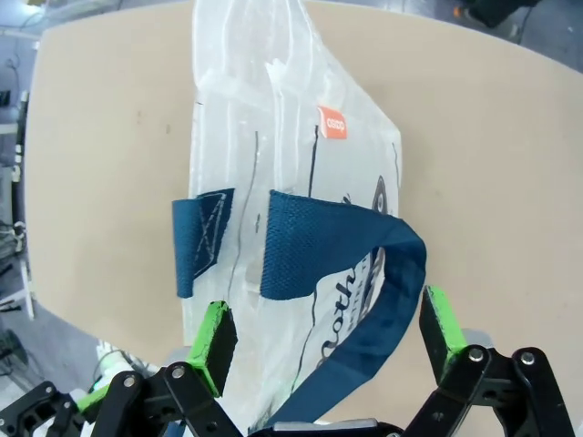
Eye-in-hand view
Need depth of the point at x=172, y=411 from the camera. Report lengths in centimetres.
8.9 cm.
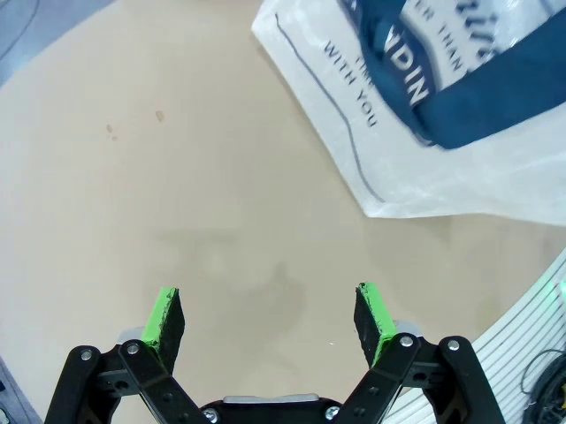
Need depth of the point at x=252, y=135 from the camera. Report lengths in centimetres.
31.5 cm.
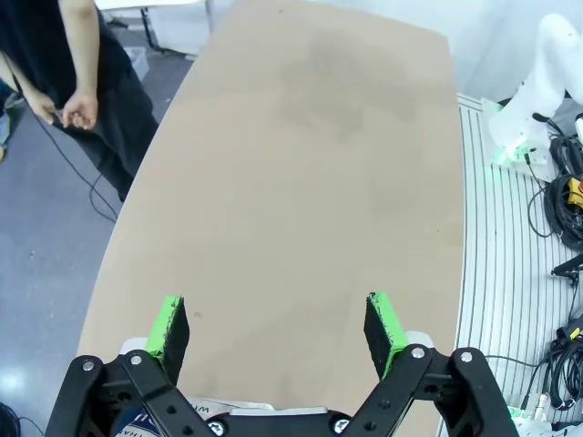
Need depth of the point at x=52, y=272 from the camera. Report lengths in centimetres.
135.8 cm.
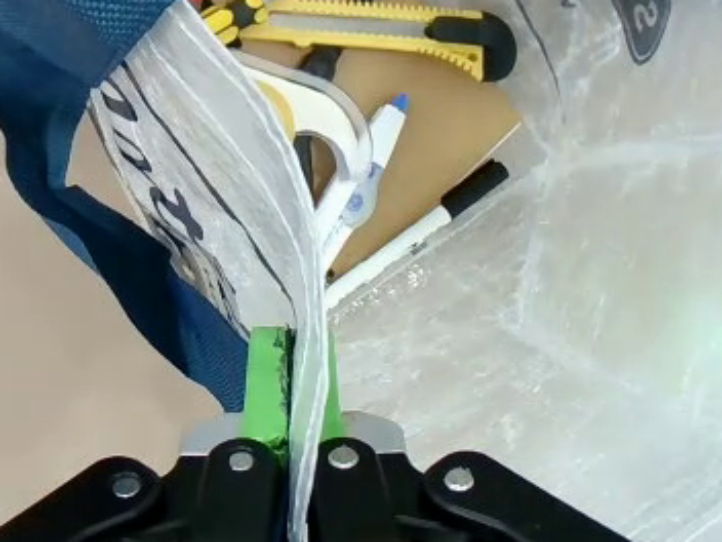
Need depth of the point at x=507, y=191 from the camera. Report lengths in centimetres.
43.0 cm.
